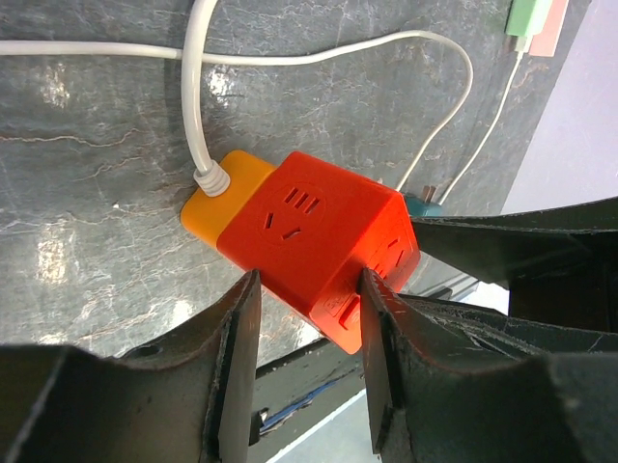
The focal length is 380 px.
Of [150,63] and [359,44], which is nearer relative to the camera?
[150,63]

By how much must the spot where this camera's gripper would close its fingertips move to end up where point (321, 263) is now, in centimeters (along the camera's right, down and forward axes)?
(0.4, -0.7, -1.2)

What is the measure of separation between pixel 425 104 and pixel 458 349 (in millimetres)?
282

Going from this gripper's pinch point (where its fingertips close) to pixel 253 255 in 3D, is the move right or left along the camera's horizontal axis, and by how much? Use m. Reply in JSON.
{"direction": "left", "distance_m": 0.022}

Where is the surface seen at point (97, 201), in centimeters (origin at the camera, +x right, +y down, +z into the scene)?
(-8.7, -1.3, 15.0)

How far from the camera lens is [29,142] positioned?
126 mm

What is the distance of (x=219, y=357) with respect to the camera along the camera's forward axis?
0.080 metres

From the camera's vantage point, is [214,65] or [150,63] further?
[214,65]

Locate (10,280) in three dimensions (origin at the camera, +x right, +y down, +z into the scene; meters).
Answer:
(-0.112, 0.018, 0.138)

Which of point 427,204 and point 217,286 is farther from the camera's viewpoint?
point 427,204

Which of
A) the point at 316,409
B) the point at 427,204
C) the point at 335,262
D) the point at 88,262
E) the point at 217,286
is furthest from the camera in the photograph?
the point at 316,409

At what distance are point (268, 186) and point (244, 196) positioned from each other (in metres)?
0.012

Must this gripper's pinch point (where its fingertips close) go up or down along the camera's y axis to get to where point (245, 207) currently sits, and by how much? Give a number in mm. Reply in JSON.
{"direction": "up", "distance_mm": 29}

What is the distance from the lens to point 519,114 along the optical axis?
52.8cm

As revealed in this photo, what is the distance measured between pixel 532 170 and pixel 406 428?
2.388ft

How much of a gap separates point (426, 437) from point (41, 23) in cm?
15.4

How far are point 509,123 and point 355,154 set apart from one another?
353mm

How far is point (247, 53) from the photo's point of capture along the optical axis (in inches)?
6.85

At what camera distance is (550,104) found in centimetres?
65.0

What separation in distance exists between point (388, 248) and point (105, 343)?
0.140 meters

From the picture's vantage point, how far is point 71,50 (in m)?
0.123

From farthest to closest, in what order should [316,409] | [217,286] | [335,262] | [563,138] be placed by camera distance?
[563,138]
[316,409]
[217,286]
[335,262]

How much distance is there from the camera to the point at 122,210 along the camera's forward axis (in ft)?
0.523

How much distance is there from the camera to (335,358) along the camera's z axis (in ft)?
1.250

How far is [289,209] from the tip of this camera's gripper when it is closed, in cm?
3.0

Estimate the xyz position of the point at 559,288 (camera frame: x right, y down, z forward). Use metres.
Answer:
(0.115, 0.026, 0.176)

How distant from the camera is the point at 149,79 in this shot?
0.480ft
